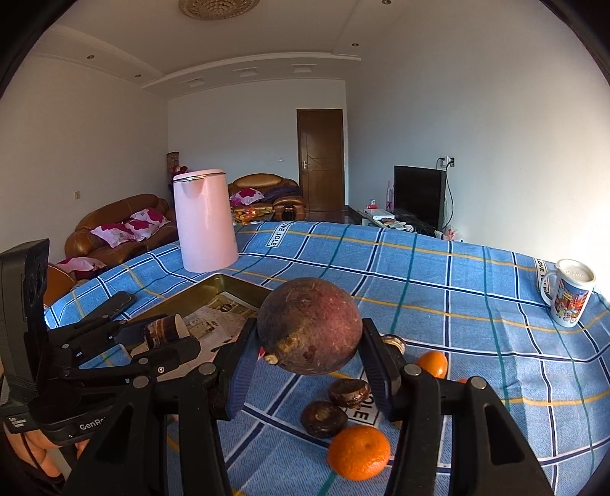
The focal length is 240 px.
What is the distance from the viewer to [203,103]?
334.3 centimetres

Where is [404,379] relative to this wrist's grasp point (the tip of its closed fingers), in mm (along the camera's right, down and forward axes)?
(33, 4, -59)

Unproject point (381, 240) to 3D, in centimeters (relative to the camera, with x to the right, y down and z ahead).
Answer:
(15.3, -4.7, 46.6)

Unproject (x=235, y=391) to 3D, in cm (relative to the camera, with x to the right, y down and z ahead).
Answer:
(-2.5, 4.5, 7.0)

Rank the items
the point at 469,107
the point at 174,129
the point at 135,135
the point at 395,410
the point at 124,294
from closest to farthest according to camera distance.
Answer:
the point at 395,410 < the point at 124,294 < the point at 469,107 < the point at 135,135 < the point at 174,129

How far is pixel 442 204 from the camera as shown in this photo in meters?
1.394

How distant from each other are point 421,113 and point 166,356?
2.292 meters

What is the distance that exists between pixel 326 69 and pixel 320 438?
4.496m

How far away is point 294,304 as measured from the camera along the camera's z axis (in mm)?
93

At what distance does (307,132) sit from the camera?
3.911 meters

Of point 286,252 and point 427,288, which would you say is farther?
point 286,252

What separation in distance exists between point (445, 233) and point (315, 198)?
322.5cm

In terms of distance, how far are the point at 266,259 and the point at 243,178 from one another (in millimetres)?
3646

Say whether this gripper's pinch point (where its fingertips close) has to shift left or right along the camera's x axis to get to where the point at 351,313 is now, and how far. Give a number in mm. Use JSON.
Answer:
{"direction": "right", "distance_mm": 17}

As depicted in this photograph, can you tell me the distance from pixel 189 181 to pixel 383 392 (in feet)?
1.532

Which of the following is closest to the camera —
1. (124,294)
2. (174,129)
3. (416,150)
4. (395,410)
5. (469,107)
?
(395,410)

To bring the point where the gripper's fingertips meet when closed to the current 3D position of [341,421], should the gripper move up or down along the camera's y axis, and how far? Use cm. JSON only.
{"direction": "down", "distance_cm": 9.2}

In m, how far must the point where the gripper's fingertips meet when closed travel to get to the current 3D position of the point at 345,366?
0.137

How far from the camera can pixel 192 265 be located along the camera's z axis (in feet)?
1.546

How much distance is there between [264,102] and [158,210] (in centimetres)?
266.0

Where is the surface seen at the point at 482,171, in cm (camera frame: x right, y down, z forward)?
(109.1, -56.8, 108.0)

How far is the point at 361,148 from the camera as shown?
3.313 m

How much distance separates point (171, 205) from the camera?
3.573 meters

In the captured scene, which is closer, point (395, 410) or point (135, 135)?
point (395, 410)

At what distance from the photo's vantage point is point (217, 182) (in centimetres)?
43.6

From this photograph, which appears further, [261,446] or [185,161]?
[185,161]

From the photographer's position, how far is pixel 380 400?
7.0cm
